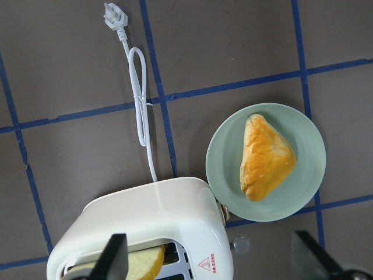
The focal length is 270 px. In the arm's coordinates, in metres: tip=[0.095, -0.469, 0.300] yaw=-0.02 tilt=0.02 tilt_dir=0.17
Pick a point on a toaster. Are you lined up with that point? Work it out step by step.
Toaster: pixel (151, 228)
Going straight down, the gripper lands at: (192, 158)
Offset right in the picture ≈ -0.053 m
Offset up in the picture ≈ -0.057 m
Picture right, in the arm's axes = (cos(yaw), sin(yaw)) = (cos(-0.02), sin(-0.02)) = (1.000, -0.020)
Picture up, in the arm's axes = (-sin(yaw), cos(yaw)) = (0.020, 1.000)
Move = offset right × picture right + offset up × picture up = -0.053 × (1.000, -0.020) + (-0.057) × (0.020, 1.000) = (-0.054, -0.056) m
New position = tip + move = (0.095, -0.469) + (-0.054, -0.056) = (0.041, -0.525) m
Distance to move = √((-0.054)² + (-0.056)²) = 0.078 m
Lined up (within 0.02 m)? 0.078 ≥ 0.02, so no
